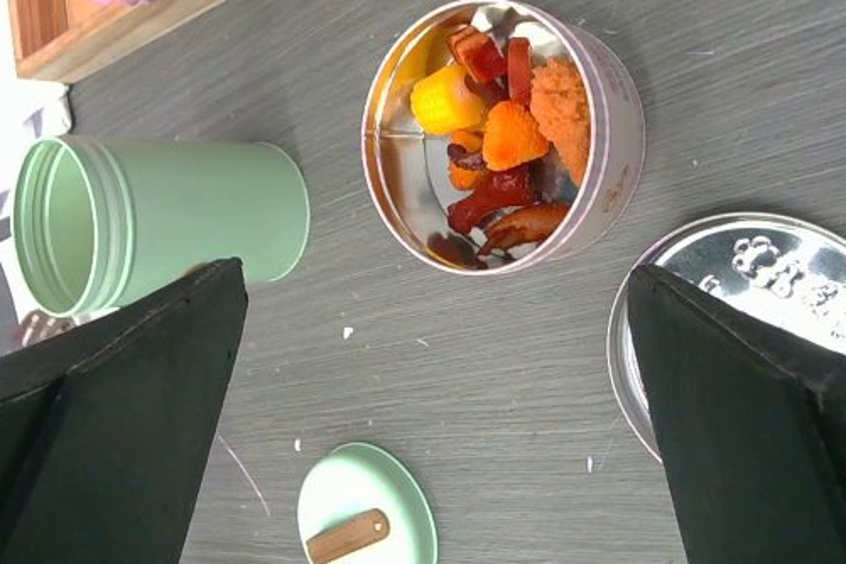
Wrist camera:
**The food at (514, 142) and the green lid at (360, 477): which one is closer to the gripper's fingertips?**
the food

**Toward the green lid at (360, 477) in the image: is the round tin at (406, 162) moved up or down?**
down

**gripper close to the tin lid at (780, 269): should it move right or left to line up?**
right

